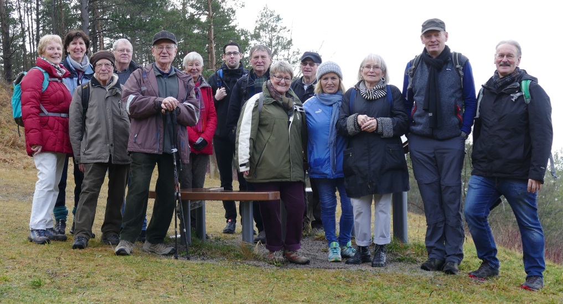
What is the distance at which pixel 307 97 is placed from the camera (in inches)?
240

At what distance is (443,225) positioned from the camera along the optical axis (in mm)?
4633

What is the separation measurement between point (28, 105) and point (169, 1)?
20.8 metres

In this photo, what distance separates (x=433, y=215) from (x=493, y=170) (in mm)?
750

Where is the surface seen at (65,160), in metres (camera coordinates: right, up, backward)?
(-2.68, -0.11, -5.86)

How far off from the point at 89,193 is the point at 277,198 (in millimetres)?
2114

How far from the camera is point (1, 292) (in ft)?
11.2

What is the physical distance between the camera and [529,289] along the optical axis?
4.12 metres

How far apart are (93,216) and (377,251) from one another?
3.15 m

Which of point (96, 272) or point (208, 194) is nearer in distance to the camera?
point (96, 272)

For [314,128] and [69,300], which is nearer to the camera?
[69,300]

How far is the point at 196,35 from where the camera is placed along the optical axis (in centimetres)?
2045

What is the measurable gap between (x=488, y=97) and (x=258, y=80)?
2.79 meters

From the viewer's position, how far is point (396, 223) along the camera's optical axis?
236 inches

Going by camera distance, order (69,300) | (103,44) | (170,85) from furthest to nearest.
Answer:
1. (103,44)
2. (170,85)
3. (69,300)

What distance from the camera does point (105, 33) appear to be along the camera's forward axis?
22.7 metres

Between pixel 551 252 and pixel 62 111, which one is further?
pixel 551 252

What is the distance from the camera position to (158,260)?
4.58m

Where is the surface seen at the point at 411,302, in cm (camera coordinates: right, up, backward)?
(99, -114, -359)

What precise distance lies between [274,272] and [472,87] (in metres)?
2.59

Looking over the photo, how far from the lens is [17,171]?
14797 mm

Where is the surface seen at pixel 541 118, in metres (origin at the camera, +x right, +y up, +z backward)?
(2.23, 0.29, -4.04)

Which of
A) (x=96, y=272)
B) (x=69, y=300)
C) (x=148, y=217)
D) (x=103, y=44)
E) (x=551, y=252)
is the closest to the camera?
(x=69, y=300)
